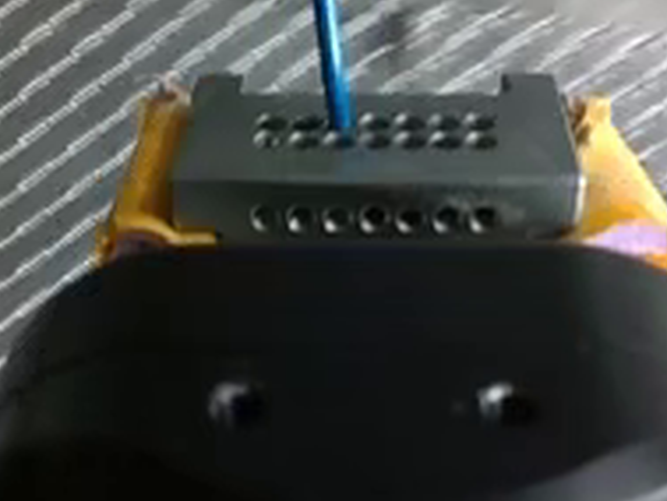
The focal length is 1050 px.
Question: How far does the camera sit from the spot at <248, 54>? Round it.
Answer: 16 in.

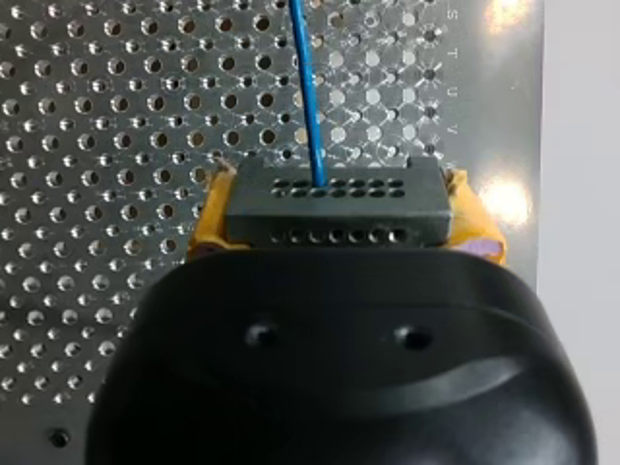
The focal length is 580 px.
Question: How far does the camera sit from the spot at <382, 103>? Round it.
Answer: 13 in.

